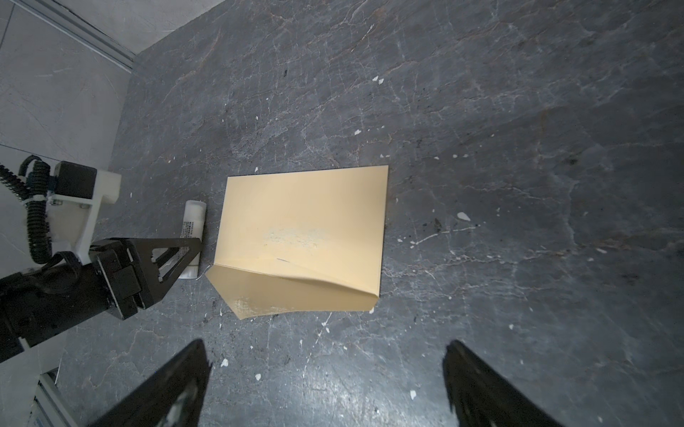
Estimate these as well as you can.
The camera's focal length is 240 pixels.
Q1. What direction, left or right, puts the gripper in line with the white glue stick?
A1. Left.

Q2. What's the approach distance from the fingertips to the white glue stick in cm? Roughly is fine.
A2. 23 cm.

